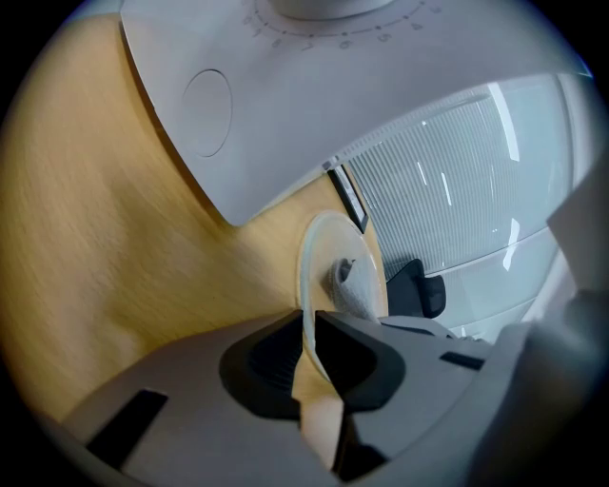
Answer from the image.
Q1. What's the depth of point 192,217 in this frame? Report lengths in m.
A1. 0.071 m

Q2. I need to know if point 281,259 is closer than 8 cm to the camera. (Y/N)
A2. N

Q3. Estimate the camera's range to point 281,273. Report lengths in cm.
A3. 11.3 cm

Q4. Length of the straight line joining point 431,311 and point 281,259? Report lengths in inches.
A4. 45.1 in

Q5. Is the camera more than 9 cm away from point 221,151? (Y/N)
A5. N

